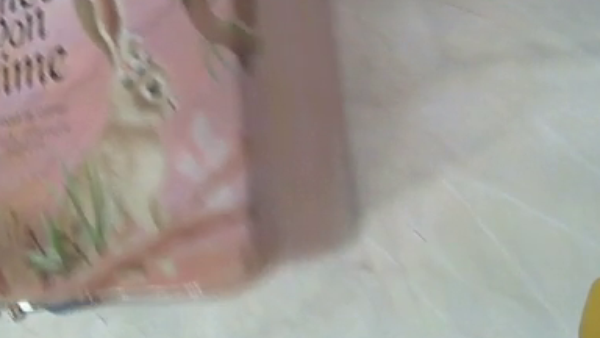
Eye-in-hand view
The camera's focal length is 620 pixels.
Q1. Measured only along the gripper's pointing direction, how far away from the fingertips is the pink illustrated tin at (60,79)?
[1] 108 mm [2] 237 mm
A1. 1

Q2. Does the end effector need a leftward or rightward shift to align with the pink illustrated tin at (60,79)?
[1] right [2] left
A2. 2

